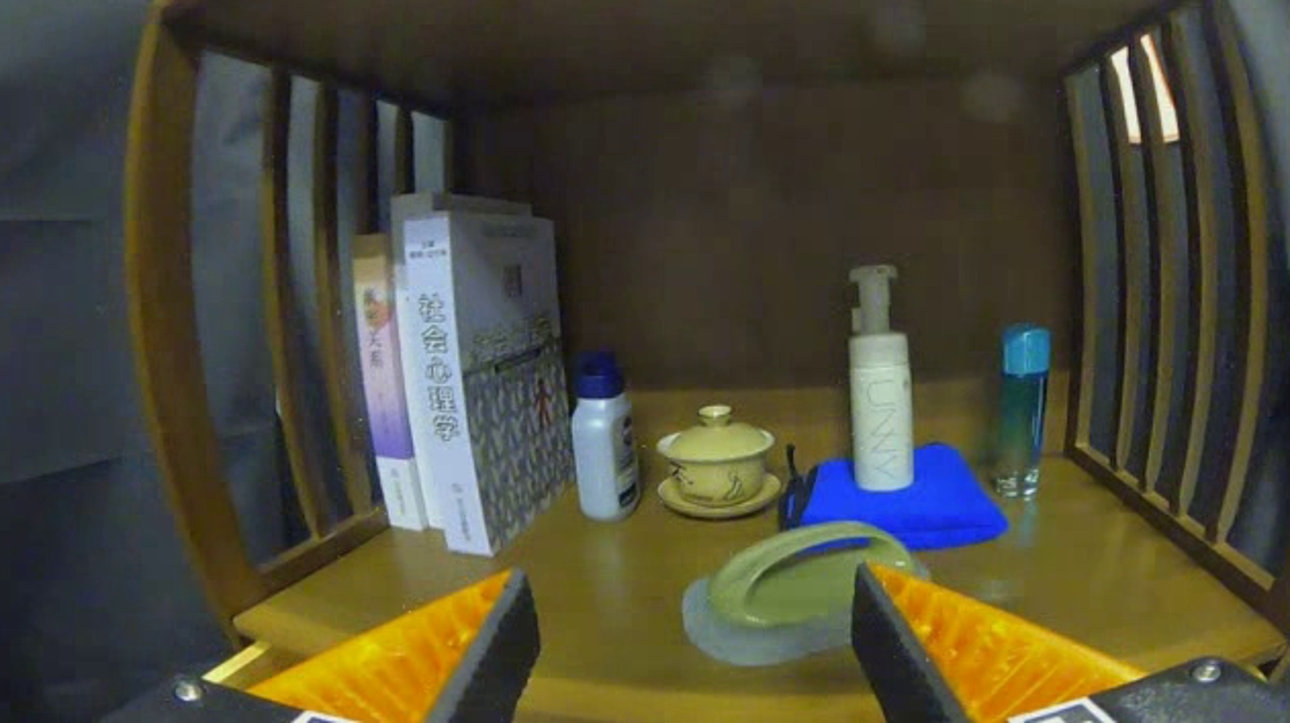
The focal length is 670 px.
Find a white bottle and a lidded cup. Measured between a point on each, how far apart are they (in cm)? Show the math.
White bottle: pixel (604, 438), depth: about 43.4 cm
Lidded cup: pixel (718, 458), depth: about 42.3 cm
Gap in the image plane: about 7.7 cm
Depth gap = 43.4 - 42.3 = 1.1 cm
Distance = sqrt(gap in the image plane^2 + depth gap^2) = sqrt(7.7^2 + 1.1^2) = 7.8 cm
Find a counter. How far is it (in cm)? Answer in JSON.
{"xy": [1117, 556], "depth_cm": 30.8}
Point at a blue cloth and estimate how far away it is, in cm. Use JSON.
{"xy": [920, 501], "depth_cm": 40.3}
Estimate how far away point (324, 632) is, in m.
0.273
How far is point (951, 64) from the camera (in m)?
0.451
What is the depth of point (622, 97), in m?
0.538
